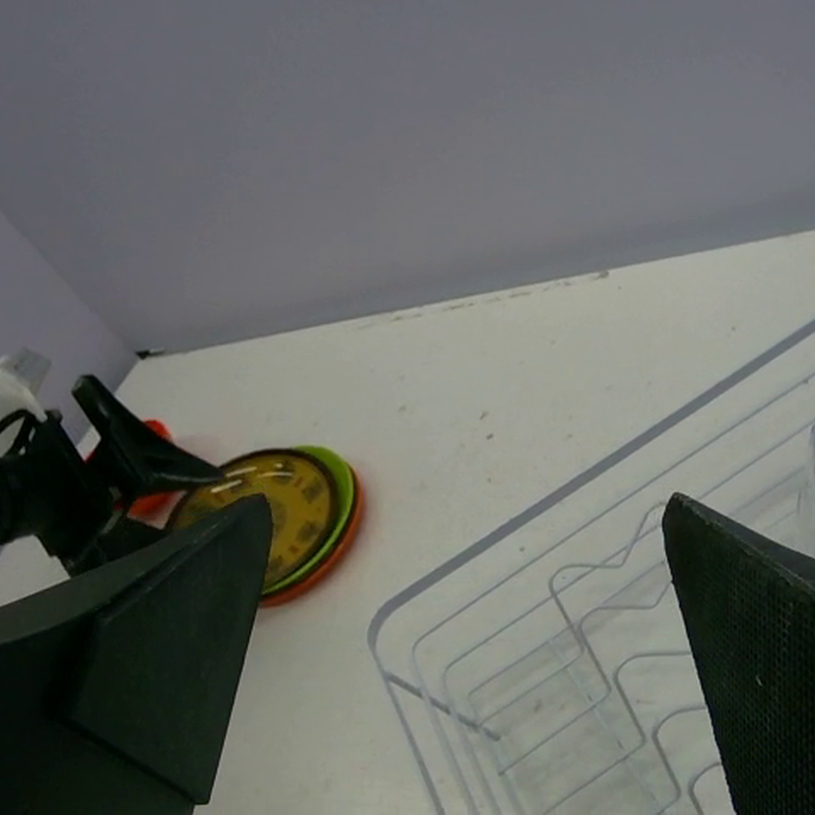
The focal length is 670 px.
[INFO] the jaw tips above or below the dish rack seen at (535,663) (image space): above
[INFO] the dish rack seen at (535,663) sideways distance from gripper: right: 43 mm
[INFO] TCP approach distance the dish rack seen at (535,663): 68 mm
